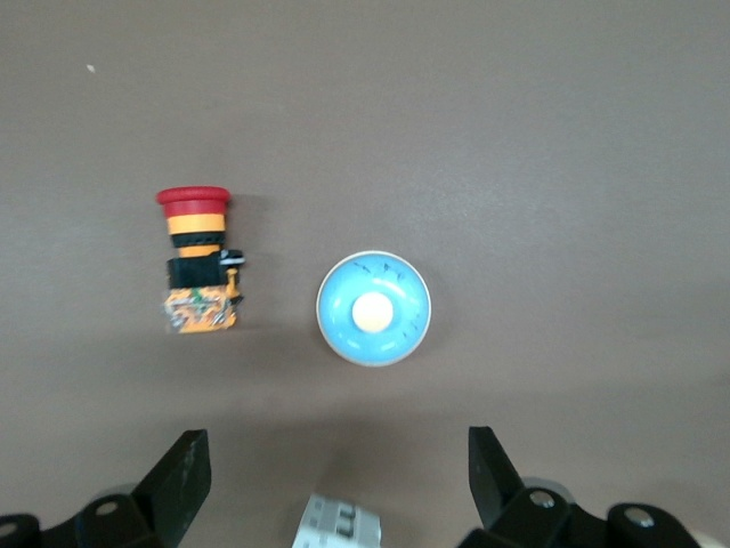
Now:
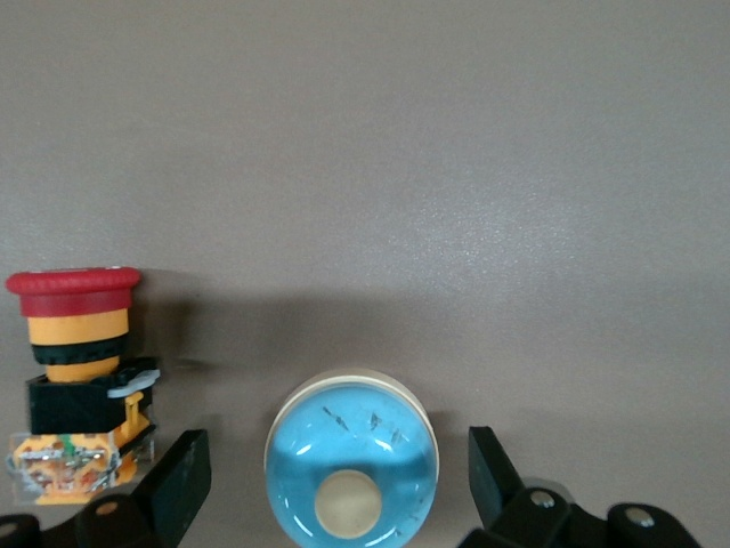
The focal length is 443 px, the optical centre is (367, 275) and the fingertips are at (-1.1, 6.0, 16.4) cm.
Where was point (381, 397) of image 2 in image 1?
[392, 259]
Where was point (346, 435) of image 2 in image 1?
[370, 275]
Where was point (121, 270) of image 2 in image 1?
[219, 188]
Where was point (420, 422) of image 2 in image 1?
[417, 273]
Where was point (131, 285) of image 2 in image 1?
[226, 200]
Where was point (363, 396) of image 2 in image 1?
[380, 257]
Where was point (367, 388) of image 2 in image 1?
[383, 254]
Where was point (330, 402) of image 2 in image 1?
[359, 260]
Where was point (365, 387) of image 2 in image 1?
[381, 254]
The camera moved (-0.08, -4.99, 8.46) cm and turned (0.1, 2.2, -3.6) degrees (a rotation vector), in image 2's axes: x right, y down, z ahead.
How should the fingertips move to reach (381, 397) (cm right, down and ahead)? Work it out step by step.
Same point in image 1: (392, 259)
Lens distortion: small
Without the rotation = (392, 259) rotated by (-0.1, -2.2, 3.6) degrees = (376, 261)
Disparity in y = 261 - 397 = -136 px
Pixels from centre = 261 - 275 = -14 px
Depth = (focal length * move down - pixels from centre * move ahead) / disparity = (443 * (-4.99) - (-14) * 8.46) / (-136) = (-2210.57 - (-118.44)) / (-136) = -2092.13 / (-136) = 15.4 cm
Right of the camera = (x - centre x) * depth / focal length = (381 - 367) * 15.4 / 443 = 0.5 cm
Down from the camera = (y - centre y) * depth / focal length = (397 - 275) * 15.4 / 443 = 4.2 cm
Offset = (right, down, depth) - fingertips = (0.5, 4.2, 15.4) - (-1.1, 6.0, 16.4) = (1.6, -1.8, -1.0) cm
Between the fingers? no
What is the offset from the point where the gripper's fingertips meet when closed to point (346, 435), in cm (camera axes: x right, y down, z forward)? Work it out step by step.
Same point in image 1: (370, 275)
Lens distortion: small
Without the rotation = (370, 275) rotated by (-0.1, -2.2, 3.6) degrees = (353, 275)
Disparity in y = 275 - 435 = -160 px
Pixels from centre = 275 - 275 = 0 px
Depth = (focal length * move down - pixels from centre * move ahead) / disparity = (443 * (-4.99) - 0 * 8.46) / (-160) = (-2210.57 - 0) / (-160) = -2210.57 / (-160) = 13.8 cm
Right of the camera = (x - centre x) * depth / focal length = (346 - 367) * 13.8 / 443 = -0.7 cm
Down from the camera = (y - centre y) * depth / focal length = (435 - 275) * 13.8 / 443 = 5.0 cm
Offset = (right, down, depth) - fingertips = (-0.7, 5.0, 13.8) - (-1.1, 6.0, 16.4) = (0.4, -1.0, -2.6) cm
Between the fingers? maybe
